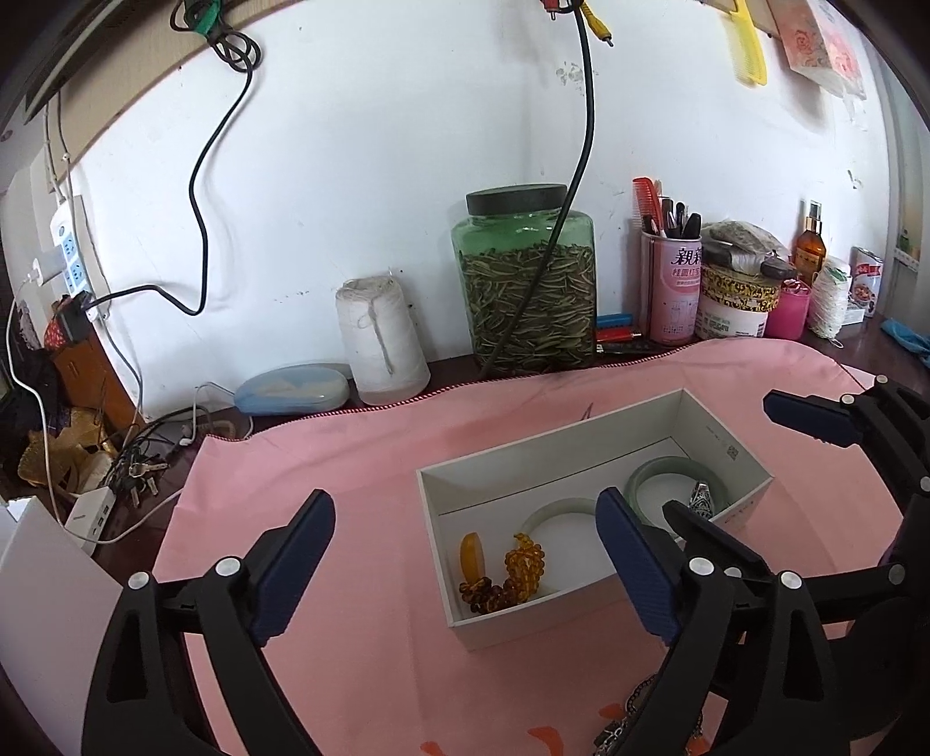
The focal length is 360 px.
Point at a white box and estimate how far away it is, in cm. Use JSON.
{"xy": [489, 492], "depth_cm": 21.7}
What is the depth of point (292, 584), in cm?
7.4
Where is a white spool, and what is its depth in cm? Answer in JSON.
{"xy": [379, 337], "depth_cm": 29.7}
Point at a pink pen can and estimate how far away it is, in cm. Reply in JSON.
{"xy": [676, 258], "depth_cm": 27.9}
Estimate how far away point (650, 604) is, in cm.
6.6
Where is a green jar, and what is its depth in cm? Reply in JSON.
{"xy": [501, 240], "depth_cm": 25.7}
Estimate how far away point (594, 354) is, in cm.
31.8
